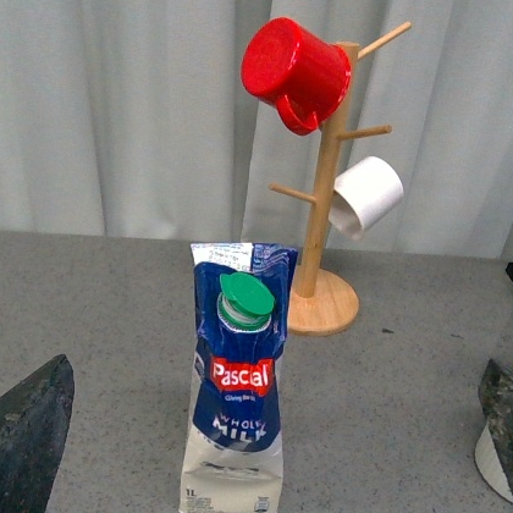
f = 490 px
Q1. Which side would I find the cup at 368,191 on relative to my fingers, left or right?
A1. right

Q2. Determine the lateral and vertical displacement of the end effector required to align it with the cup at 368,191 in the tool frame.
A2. 13.7 centimeters to the right, 10.3 centimeters down

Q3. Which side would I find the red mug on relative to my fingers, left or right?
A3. right

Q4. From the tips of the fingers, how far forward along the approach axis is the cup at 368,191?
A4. 41.2 centimeters

